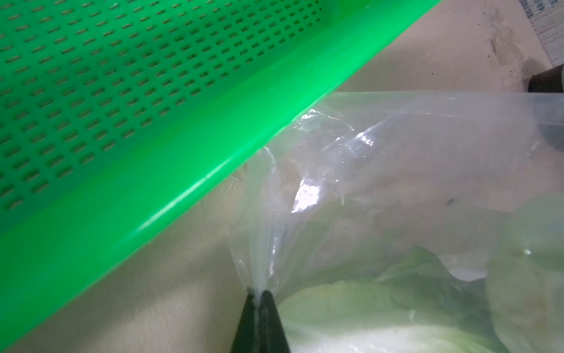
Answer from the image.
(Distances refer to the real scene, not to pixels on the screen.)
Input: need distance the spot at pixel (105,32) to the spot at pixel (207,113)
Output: 12.7 cm
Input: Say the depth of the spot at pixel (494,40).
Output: 33.4 cm
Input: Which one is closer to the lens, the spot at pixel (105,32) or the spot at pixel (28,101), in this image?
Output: The spot at pixel (28,101)
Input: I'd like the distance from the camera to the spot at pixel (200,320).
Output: 13.2 cm
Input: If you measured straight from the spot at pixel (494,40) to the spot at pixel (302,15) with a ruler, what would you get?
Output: 29.9 cm
